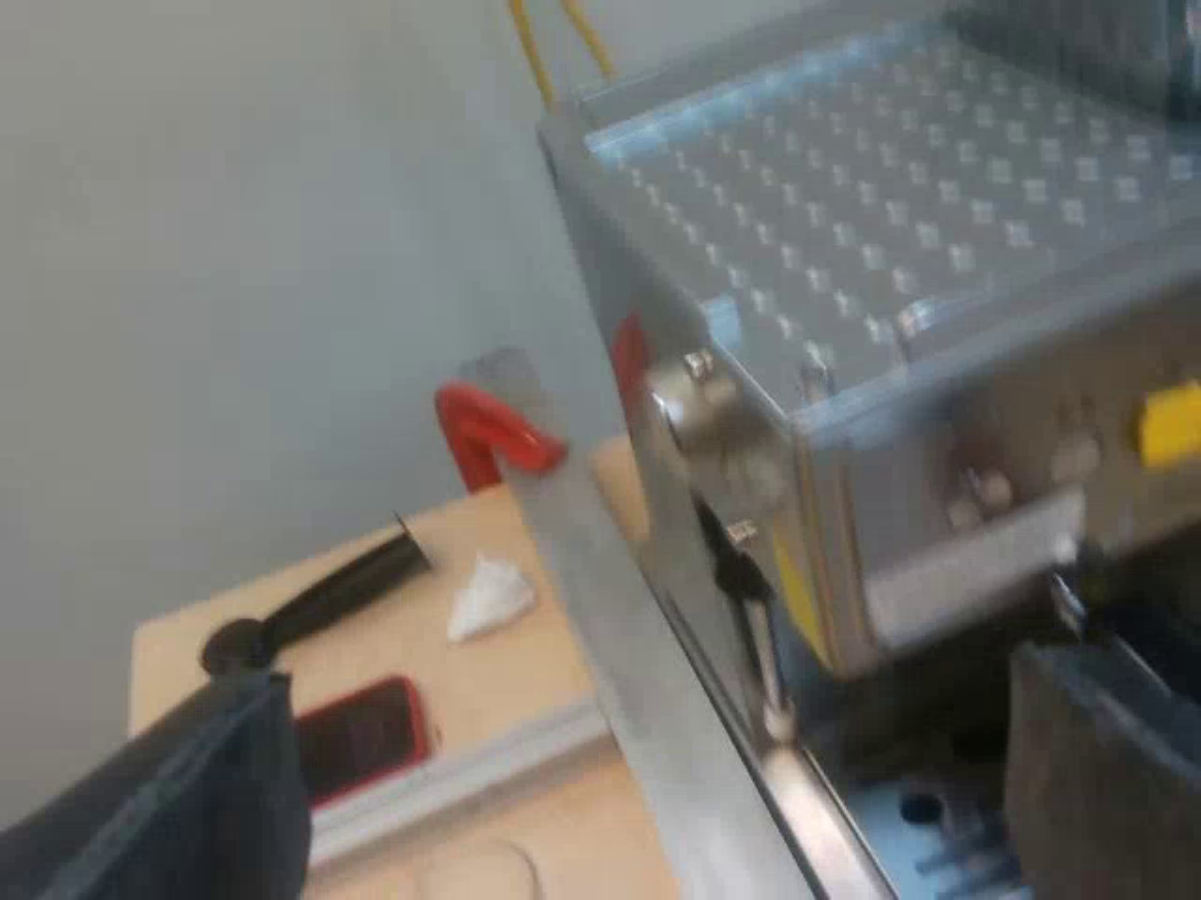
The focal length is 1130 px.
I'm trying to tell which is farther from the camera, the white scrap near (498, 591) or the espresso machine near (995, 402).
the white scrap
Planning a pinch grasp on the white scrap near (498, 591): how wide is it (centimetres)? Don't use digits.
four centimetres
